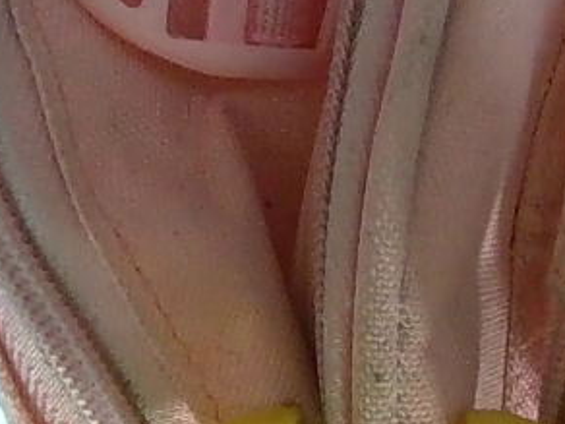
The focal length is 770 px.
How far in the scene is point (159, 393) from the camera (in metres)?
0.092

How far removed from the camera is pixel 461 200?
3.50 inches

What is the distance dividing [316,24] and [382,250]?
0.117 feet

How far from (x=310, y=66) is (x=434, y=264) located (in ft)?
0.111

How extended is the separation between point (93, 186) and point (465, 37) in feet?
0.157

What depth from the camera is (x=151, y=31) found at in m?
0.099

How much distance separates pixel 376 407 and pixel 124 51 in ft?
0.177

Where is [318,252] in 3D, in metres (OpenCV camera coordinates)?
(0.004, 0.005, 0.092)

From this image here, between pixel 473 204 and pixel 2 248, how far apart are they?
0.180ft

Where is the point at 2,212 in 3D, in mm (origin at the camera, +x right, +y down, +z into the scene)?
(-32, 0, 92)

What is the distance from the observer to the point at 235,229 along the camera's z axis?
0.099m

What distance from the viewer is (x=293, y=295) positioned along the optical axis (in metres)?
0.099

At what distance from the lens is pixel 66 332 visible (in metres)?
0.091

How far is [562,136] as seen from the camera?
3.69 inches

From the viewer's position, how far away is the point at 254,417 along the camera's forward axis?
89 mm

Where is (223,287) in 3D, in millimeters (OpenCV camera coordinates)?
(-7, 9, 96)

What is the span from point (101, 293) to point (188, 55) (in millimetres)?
32

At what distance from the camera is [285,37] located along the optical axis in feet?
0.338
